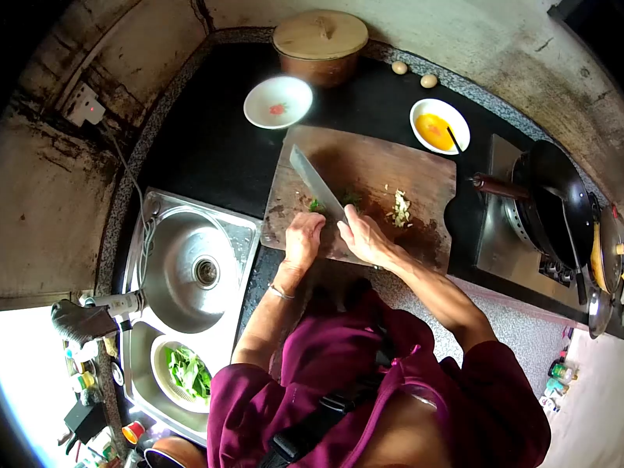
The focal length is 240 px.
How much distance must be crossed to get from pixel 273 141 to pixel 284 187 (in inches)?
9.77

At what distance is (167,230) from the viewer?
0.709 m

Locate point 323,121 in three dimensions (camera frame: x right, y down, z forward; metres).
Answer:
(0.022, -0.292, 0.569)

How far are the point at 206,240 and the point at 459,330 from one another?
0.736 meters

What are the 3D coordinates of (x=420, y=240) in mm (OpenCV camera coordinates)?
(238, 12, 486)

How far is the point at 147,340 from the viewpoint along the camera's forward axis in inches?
25.19

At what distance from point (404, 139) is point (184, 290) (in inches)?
33.37

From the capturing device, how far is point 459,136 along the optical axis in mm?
509

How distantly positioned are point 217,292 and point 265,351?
1.300 ft

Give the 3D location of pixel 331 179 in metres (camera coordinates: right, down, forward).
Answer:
(0.042, -0.120, 0.519)

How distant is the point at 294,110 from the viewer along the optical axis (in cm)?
56.1

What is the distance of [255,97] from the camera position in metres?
0.559

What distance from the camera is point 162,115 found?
23.57 inches

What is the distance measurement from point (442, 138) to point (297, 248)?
18.19 inches

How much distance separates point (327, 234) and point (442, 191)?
0.289 m

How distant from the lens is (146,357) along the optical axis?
2.046 ft

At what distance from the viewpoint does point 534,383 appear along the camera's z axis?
107.6 cm

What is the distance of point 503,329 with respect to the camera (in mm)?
1196
